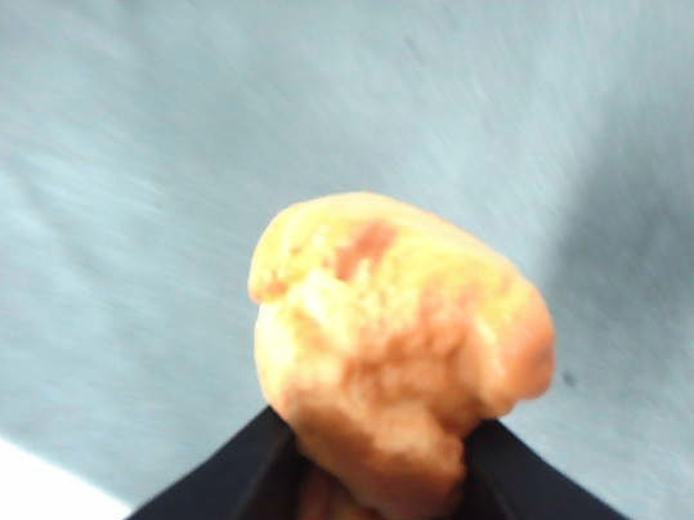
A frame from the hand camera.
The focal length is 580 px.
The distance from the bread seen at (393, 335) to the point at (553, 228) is 19 cm.
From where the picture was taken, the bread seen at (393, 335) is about 8 cm away.
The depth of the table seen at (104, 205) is 34 cm.
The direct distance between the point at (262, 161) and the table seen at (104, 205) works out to 10 cm.
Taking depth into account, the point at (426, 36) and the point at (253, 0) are 10 cm apart.
